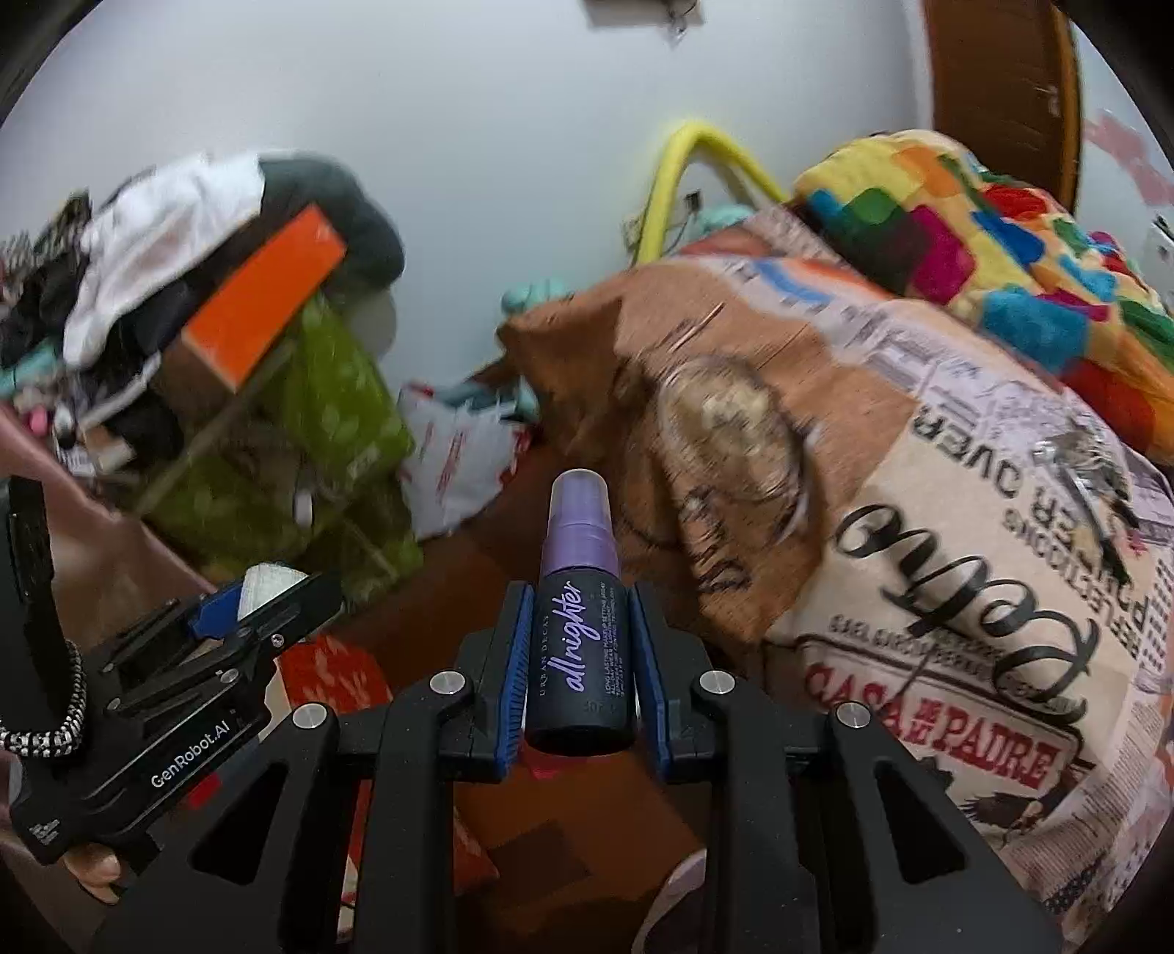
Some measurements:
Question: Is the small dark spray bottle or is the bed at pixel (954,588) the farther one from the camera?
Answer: The bed

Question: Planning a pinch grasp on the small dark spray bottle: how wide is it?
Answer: 2.3 centimeters

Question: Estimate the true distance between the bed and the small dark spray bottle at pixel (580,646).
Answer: 30.4 centimeters

